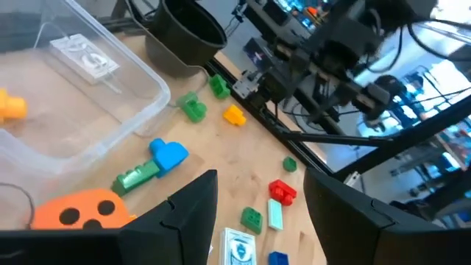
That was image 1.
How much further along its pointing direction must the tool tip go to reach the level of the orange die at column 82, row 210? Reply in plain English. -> Moving straight along its axis, the tool tip reaches the level of the orange die at column 82, row 210 after 97mm.
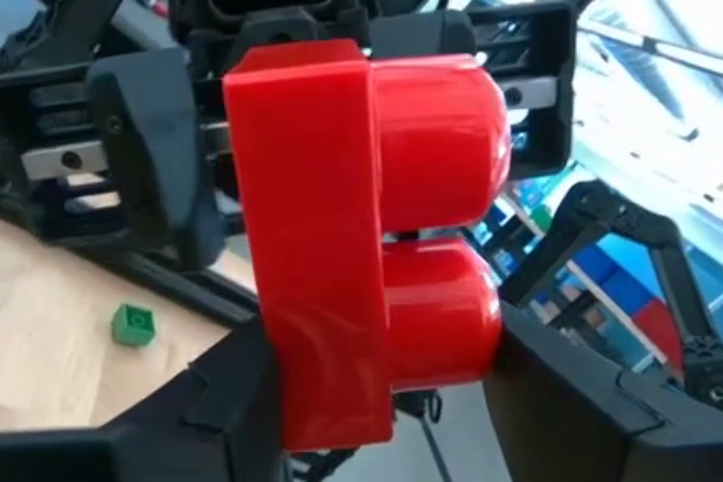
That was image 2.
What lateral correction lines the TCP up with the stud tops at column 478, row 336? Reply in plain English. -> The horizontal offset in the image from the tool tip to the stud tops at column 478, row 336 is 13mm to the right.
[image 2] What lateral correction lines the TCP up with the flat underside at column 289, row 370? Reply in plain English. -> The arm's lateral step to align the jaws with the flat underside at column 289, row 370 is 17mm to the left.
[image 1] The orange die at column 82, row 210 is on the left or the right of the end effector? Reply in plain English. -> Relative to the end effector, the orange die at column 82, row 210 falls on the left.
